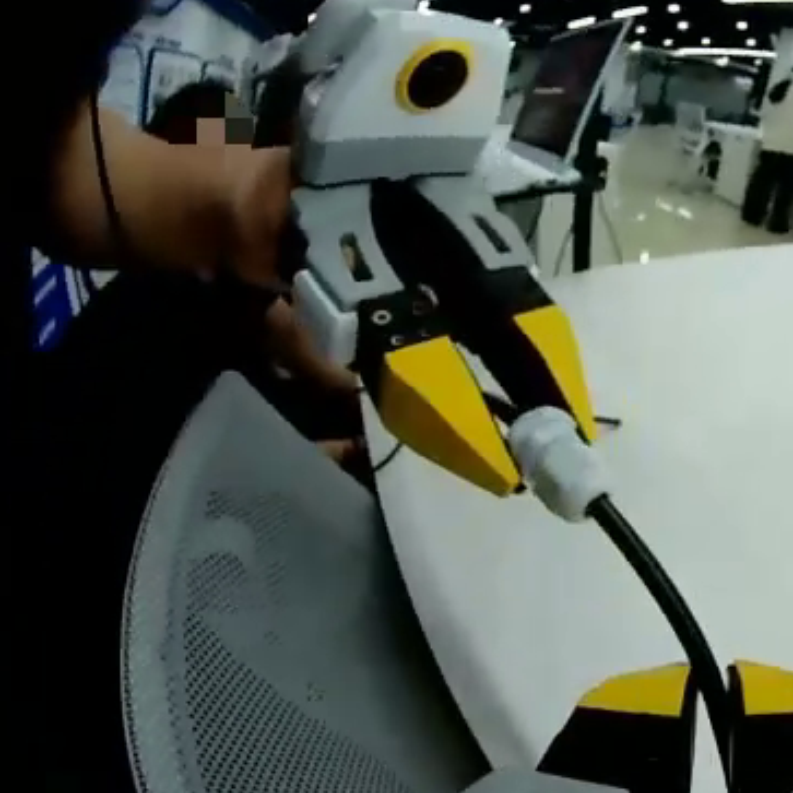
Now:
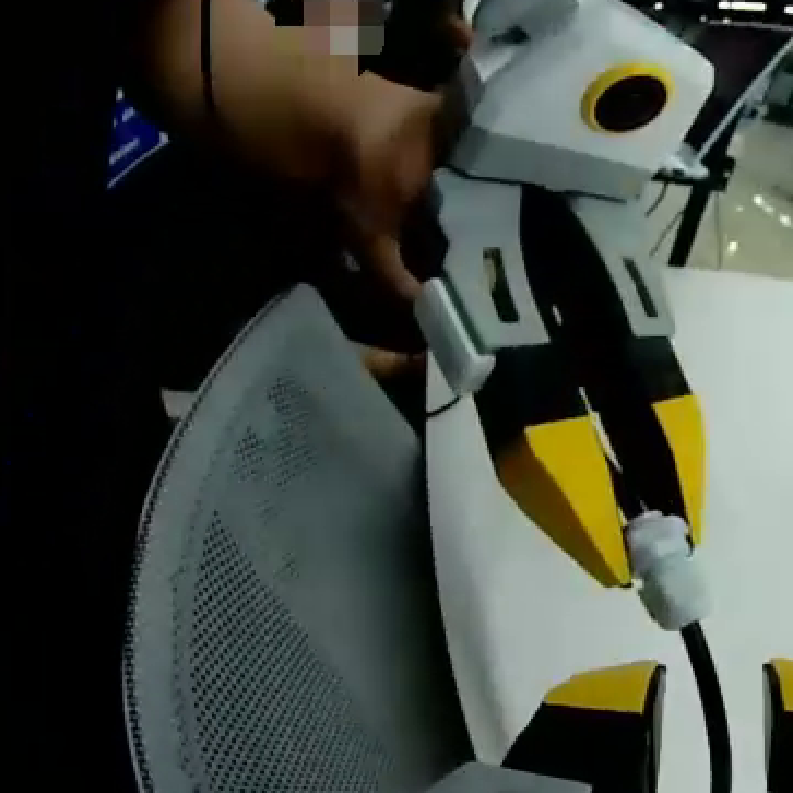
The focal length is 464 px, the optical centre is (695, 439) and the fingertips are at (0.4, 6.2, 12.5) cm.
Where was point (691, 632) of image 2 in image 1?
[602, 511]
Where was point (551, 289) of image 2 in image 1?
[404, 252]
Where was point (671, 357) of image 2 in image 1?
[530, 282]
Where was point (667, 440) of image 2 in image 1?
[535, 346]
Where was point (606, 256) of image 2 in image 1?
[454, 218]
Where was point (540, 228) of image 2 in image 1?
[389, 210]
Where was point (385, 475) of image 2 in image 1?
[345, 529]
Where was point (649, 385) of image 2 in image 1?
[510, 305]
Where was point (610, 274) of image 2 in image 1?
[459, 229]
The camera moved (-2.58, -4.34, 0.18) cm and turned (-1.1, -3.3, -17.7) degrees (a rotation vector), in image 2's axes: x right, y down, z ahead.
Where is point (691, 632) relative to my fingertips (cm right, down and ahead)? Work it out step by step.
Match in image 1: (602, 511)
Lens distortion: small
With the camera's turn undone = (602, 511) rotated by (1.1, 3.3, 17.7) degrees = (613, 474)
Shift in y = 474 - 632 = -158 px
Pixels from centre = 474 - 439 = 35 px
Depth = (focal length × move down - pixels from centre × move ahead) / shift = (464 × (-4.34) - 35 × 0.18) / (-158) = (-2013.76 - 6.3) / (-158) = -2020.06 / (-158) = 12.8 cm
Right of the camera ≈ -0.1 cm
Down from the camera ≈ 5.7 cm
From the fingertips = (right, down, depth) - fingertips = (-0.1, 5.7, 12.8) - (0.4, 6.2, 12.5) = (-0.5, -0.5, 0.3) cm
Between the fingers? yes
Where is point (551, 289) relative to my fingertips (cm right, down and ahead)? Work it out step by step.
Match in image 1: (404, 252)
Lens distortion: too large to triangulate
Depth ≈ 14.6 cm
Right of the camera ≈ -4.9 cm
Down from the camera ≈ -5.1 cm
From the fingertips = (right, down, depth) - fingertips = (-4.9, -5.1, 14.6) - (0.4, 6.2, 12.5) = (-5.3, -11.3, 2.1) cm
Between the fingers? no
